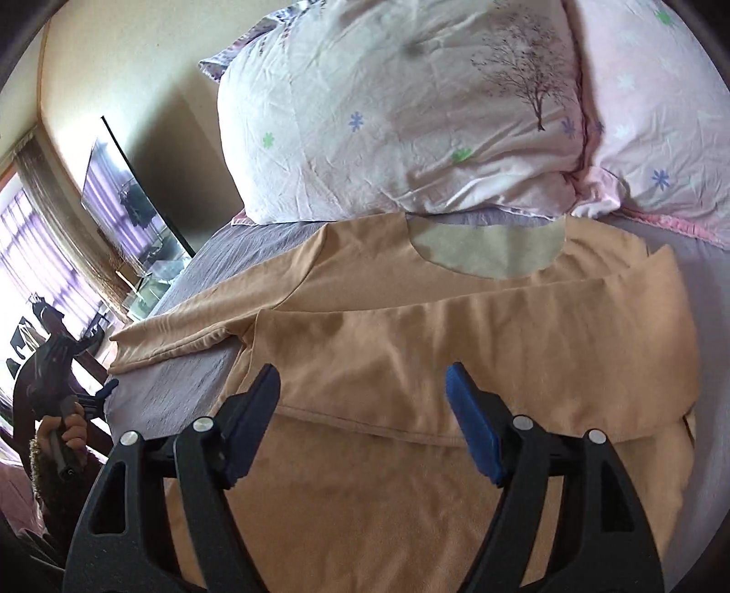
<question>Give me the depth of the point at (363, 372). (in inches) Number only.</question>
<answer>8.5</answer>
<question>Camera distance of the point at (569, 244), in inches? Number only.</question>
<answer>8.7</answer>
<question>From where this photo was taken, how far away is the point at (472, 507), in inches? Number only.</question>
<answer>4.9</answer>
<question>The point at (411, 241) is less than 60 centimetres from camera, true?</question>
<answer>yes</answer>
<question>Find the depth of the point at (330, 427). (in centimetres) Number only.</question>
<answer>19.2</answer>
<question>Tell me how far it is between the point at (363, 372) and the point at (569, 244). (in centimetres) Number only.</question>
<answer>23.4</answer>
